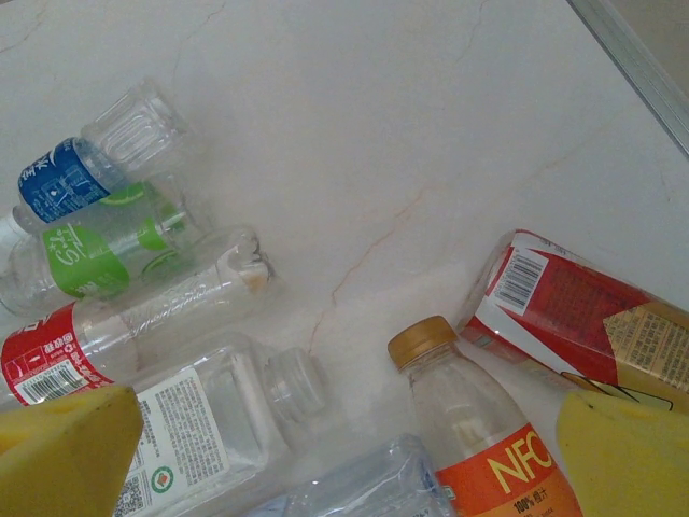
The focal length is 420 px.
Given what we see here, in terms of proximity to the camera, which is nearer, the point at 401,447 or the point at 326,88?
the point at 401,447

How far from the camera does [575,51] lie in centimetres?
33.9

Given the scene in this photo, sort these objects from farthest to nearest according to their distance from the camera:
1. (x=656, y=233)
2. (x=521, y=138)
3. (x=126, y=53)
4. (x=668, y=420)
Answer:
1. (x=126, y=53)
2. (x=521, y=138)
3. (x=656, y=233)
4. (x=668, y=420)

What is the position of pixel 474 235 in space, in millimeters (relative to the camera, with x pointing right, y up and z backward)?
(93, 16, -300)

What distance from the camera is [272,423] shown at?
230mm

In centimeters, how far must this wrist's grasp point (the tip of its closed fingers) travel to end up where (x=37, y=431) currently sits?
5.8

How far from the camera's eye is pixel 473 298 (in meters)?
0.24

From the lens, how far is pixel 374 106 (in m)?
0.34

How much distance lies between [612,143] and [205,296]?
308 millimetres

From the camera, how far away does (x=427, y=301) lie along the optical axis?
28.9cm

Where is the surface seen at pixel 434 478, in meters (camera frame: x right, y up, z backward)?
(0.048, -0.115, -0.220)

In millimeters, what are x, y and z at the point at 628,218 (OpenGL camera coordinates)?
(199, 28, -292)

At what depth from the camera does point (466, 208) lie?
0.31 m

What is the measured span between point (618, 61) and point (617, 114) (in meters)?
0.05

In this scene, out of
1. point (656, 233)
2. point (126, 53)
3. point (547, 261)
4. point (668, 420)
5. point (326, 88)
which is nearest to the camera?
point (668, 420)

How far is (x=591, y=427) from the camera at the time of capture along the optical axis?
0.08 meters

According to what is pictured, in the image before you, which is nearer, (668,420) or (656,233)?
(668,420)

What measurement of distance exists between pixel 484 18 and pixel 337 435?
1.161 feet

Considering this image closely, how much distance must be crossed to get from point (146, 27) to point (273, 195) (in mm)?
230

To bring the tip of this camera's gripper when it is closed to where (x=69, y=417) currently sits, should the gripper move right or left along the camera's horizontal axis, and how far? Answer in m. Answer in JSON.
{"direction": "left", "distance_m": 0.050}

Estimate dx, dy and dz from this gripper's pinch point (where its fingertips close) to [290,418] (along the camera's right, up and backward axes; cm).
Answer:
(-3.1, -5.7, -14.6)

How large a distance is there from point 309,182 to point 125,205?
130 mm

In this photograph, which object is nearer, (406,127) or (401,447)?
(401,447)

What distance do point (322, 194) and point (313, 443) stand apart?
0.17 metres

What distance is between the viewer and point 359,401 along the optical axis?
0.27 metres

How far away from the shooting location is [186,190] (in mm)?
280

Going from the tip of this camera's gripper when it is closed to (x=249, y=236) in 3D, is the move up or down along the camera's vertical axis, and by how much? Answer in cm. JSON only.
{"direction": "up", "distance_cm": 4.9}
